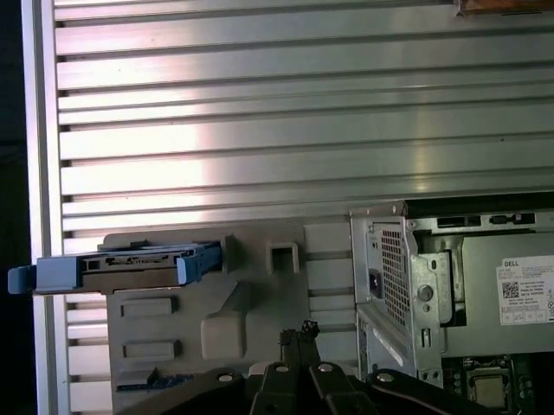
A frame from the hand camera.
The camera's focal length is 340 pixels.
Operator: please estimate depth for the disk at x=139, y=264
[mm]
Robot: 223 mm
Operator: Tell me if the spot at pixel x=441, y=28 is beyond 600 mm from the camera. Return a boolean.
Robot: false
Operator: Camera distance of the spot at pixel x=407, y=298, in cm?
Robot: 23.4 cm
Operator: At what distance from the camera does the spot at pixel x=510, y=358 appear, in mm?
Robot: 351 mm
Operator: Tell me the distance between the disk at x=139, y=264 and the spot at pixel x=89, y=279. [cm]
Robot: 3.4 cm
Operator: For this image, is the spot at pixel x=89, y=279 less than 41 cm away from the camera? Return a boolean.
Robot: true
